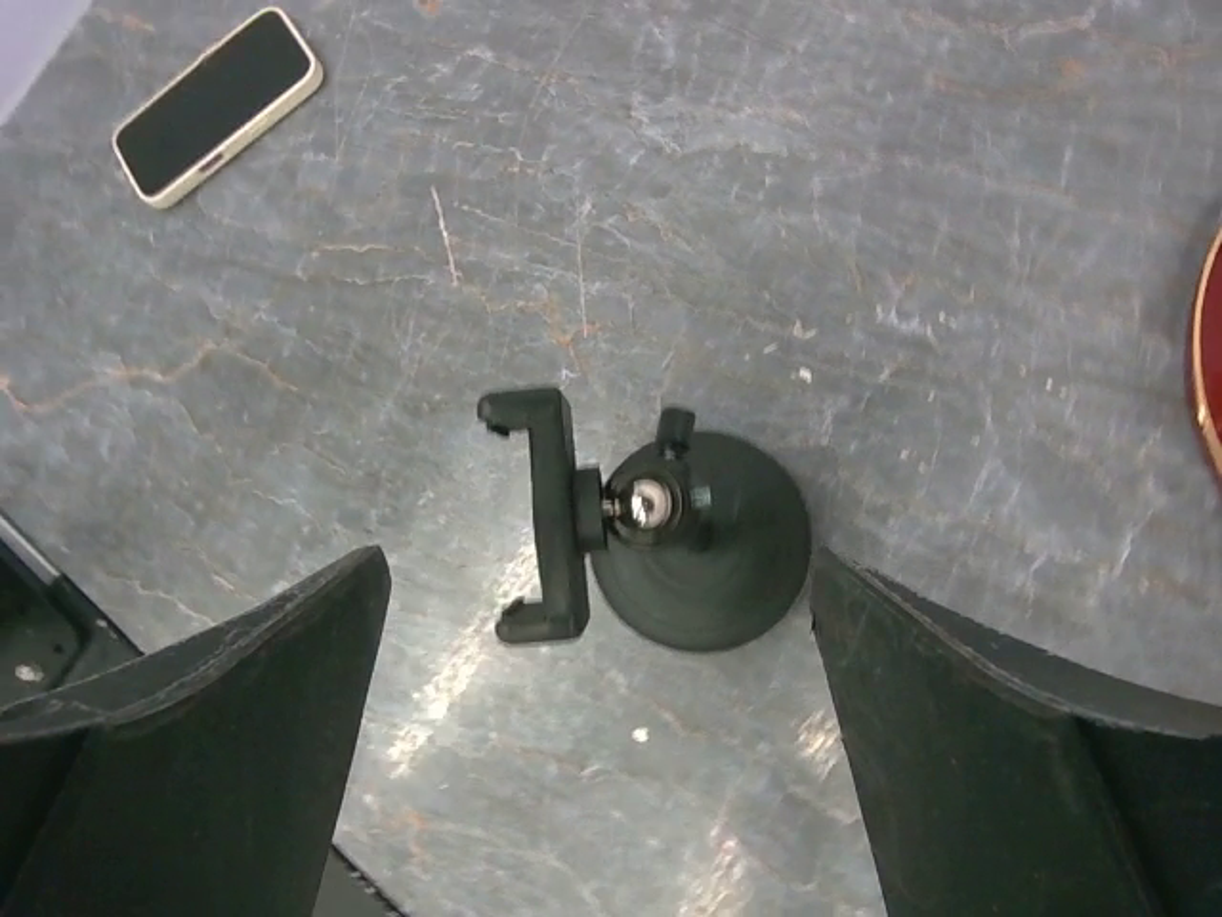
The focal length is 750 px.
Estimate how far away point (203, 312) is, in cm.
48.3
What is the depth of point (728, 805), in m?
0.361
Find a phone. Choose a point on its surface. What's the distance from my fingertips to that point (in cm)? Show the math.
Where the fingertips would meet: at (597, 564), depth ≈ 14.9 cm
Phone: at (260, 71), depth ≈ 49.5 cm
Forward = object depth - fingertip depth = 49.5 - 14.9 = 34.6 cm
Right of the fingertips ≈ -23.1 cm
Down from the fingertips ≈ -28.1 cm
Distance = sqrt(forward^2 + right^2 + down^2) = sqrt(34.6^2 + (-23.1)^2 + (-28.1)^2) = 50.2 cm
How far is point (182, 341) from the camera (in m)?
0.483
